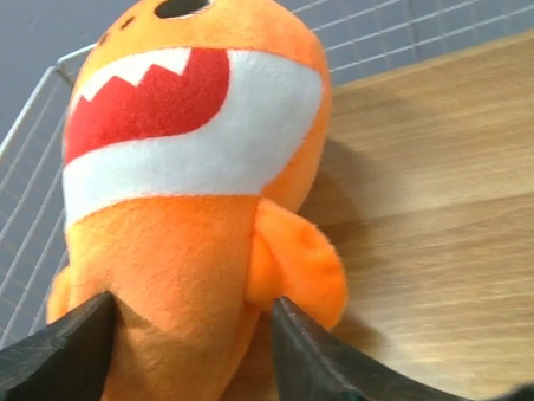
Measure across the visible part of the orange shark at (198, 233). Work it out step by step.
Real size: about 7.8 cm
Opposite edges: (67, 244), (311, 224)
Apparent size = sqrt((311 - 67)^2 + (244 - 224)^2) = 245 px
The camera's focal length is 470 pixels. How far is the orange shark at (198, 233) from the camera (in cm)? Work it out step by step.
Depth = focal length * real size / apparent size = 470 * 7.8 / 245 = 15.0 cm
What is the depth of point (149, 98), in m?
0.14
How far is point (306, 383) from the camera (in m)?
0.10
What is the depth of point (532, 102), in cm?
18.4
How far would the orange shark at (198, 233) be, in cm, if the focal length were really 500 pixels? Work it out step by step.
Depth = focal length * real size / apparent size = 500 * 7.8 / 245 = 15.9 cm
